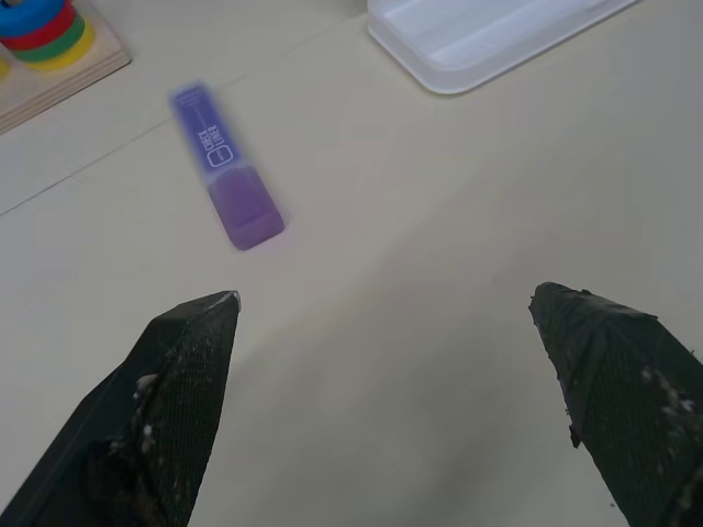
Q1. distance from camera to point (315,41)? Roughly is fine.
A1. 26 centimetres.

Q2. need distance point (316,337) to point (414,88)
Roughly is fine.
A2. 15 centimetres.

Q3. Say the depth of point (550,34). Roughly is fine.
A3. 23 centimetres.

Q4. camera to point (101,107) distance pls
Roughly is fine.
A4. 27 centimetres.

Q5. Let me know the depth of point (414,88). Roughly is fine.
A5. 23 centimetres.

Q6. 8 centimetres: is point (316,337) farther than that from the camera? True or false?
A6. True.

